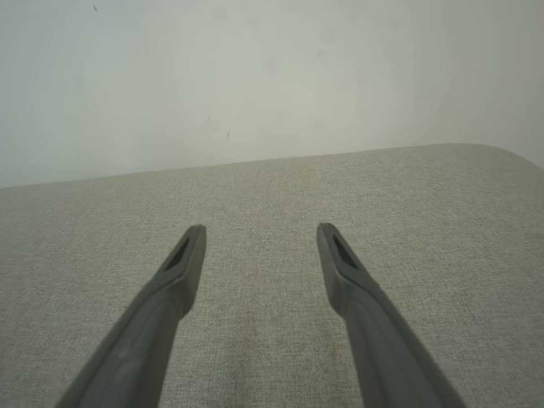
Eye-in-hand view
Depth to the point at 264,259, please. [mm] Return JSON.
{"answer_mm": 228}

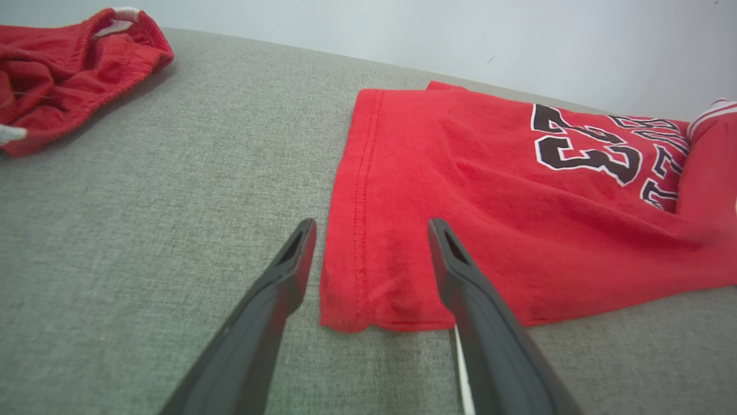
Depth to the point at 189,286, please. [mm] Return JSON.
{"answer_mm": 110}

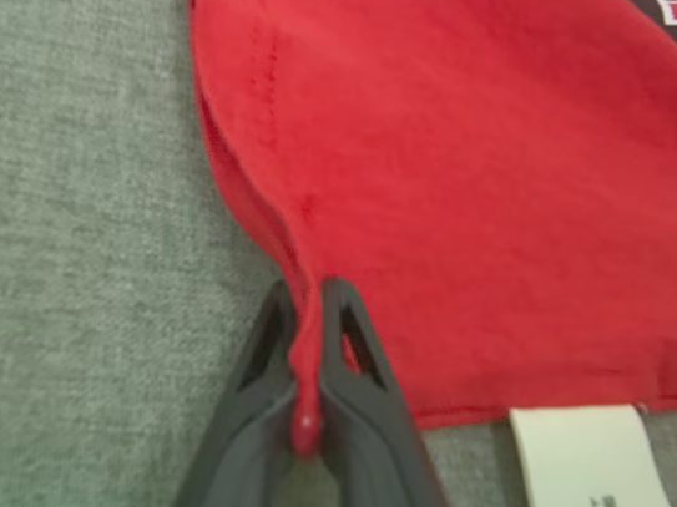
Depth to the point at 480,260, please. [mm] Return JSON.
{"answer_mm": 121}

